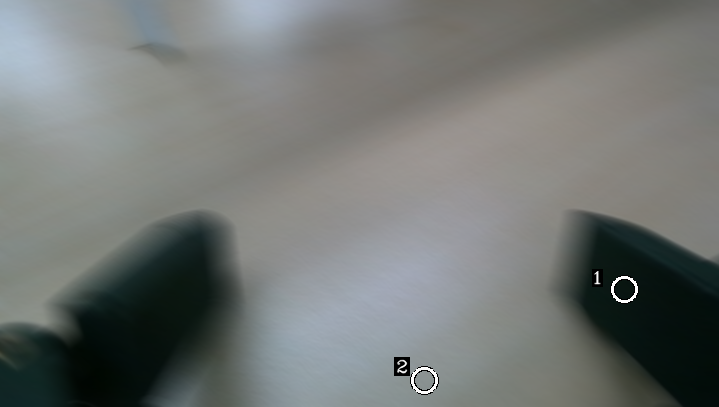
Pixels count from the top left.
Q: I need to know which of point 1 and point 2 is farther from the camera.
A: point 2
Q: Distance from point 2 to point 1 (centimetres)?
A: 5.9
